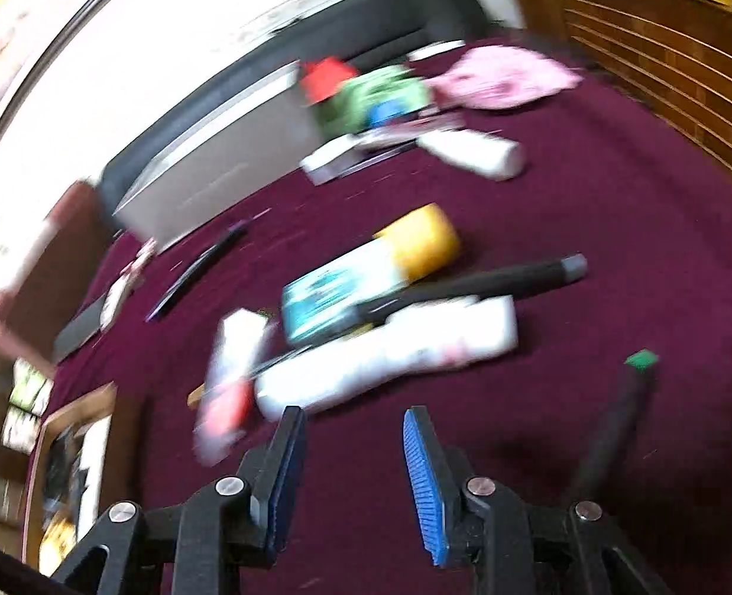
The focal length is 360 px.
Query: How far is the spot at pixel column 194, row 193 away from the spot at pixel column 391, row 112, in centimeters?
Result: 25.4
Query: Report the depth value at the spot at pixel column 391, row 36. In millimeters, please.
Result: 1097
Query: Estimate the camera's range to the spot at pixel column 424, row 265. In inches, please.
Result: 8.6
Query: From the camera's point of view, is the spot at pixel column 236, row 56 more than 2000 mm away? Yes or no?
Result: no
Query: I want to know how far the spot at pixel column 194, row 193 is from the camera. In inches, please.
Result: 15.9
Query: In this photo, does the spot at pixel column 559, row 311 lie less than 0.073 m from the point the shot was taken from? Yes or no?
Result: no
